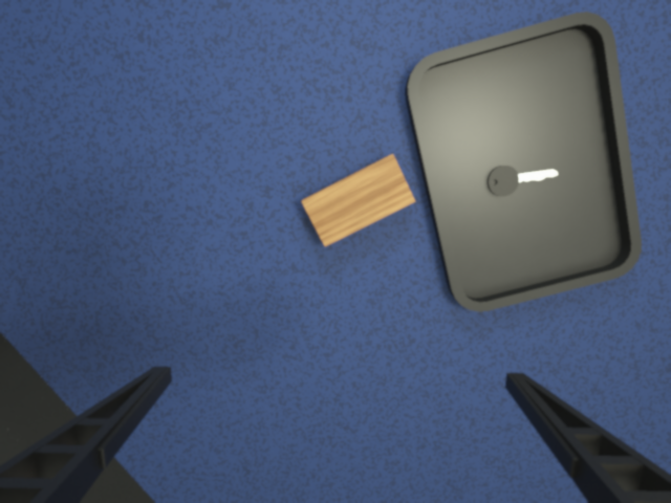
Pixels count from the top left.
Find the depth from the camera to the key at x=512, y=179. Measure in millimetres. About 309 mm.
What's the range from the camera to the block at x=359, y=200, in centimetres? About 29.8 cm.
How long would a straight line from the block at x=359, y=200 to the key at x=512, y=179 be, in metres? About 0.114 m.
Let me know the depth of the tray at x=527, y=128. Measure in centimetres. About 30.6 cm.
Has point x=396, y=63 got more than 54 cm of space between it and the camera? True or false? False.
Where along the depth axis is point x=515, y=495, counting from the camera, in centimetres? About 36.7 cm.
